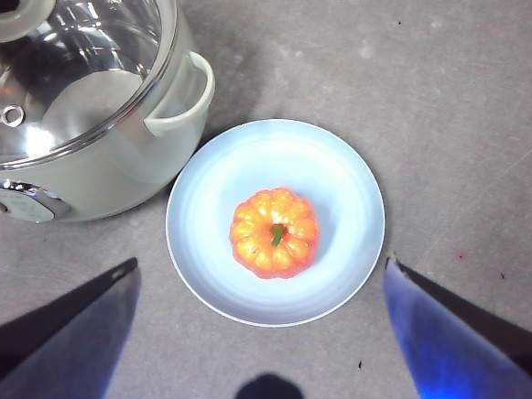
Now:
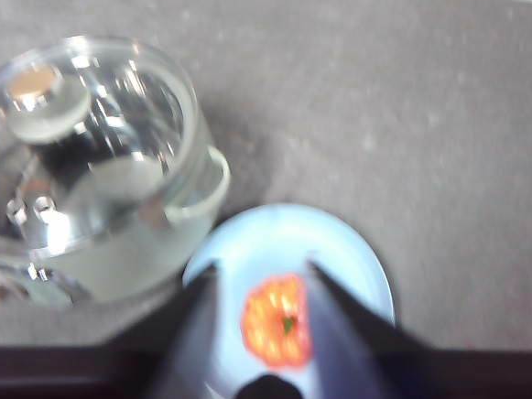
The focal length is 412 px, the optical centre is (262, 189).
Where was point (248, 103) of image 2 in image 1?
[236, 10]
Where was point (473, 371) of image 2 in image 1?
on the gripper
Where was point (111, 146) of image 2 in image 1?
[87, 58]
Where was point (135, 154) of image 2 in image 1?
[113, 66]
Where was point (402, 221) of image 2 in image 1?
[398, 134]
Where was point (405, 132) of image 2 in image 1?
[405, 39]
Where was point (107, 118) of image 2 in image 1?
[81, 28]
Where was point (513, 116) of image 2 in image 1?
[521, 20]
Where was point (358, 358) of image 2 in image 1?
on the gripper
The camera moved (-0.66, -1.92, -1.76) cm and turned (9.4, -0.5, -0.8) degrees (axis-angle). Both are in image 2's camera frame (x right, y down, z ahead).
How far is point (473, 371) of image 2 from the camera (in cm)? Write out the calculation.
In image 1: it moves with the camera, so can't triangulate
Depth ≈ 5.5 cm
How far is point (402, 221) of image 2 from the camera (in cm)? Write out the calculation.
In image 1: (398, 134)
Lens distortion: small
With the camera's turn undone = (398, 134) rotated by (-9.4, 0.5, 0.8) degrees = (401, 204)
Disparity in y = 204 − 221 = -17 px
Pixels from centre = 204 − 189 = 15 px
Depth = (focal length × move down − pixels from centre × move ahead) ÷ disparity = (412 × (-1.92) − 15 × (-1.76)) ÷ (-17) = (-791.04 − (-26.4)) ÷ (-17) = -764.64 ÷ (-17) = 45.0 cm
